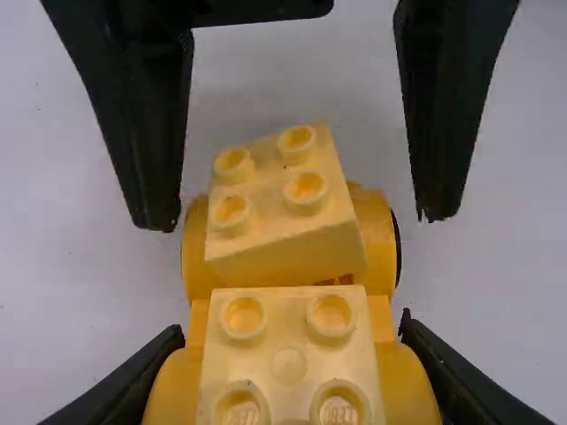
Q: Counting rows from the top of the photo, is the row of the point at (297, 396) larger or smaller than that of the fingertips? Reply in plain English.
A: The row number is larger for the point at (297, 396).
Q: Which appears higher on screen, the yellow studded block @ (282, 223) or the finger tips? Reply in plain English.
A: The yellow studded block @ (282, 223) is higher in the shot.
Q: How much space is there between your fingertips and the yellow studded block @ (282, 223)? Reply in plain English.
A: Straight-line range from the fingertips to the yellow studded block @ (282, 223): 4.1 cm.
